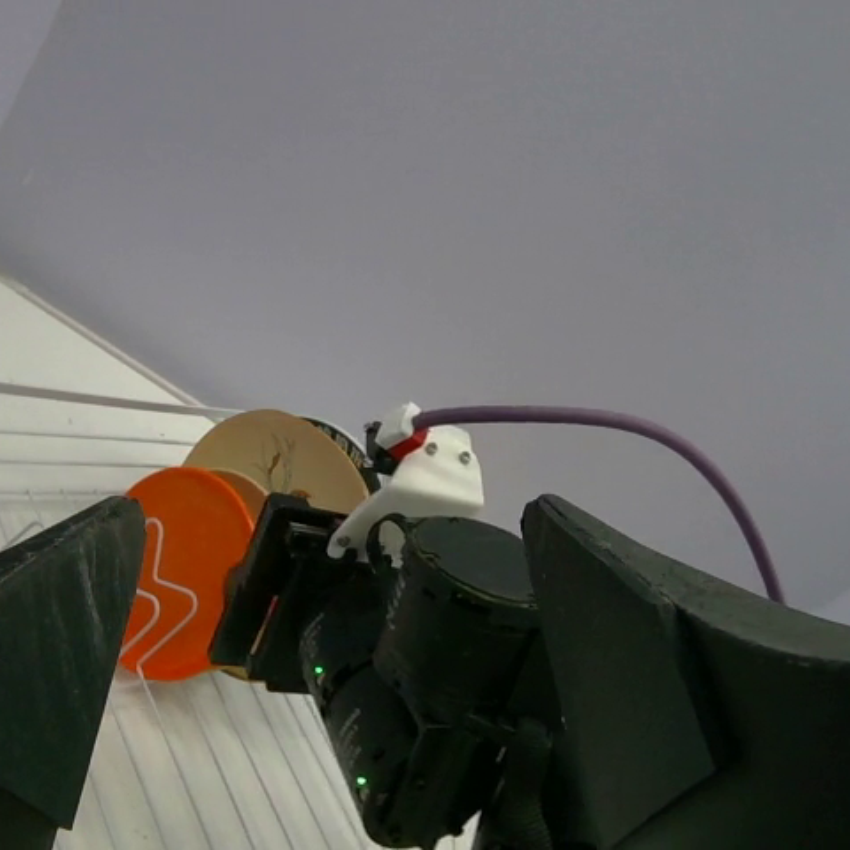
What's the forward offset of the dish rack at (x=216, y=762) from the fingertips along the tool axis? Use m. 0.047 m.
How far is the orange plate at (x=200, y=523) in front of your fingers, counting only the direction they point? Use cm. 17.7 cm.
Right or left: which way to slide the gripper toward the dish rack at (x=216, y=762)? Left.
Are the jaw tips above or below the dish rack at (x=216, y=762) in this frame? Above.
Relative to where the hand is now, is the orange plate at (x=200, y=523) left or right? Left.
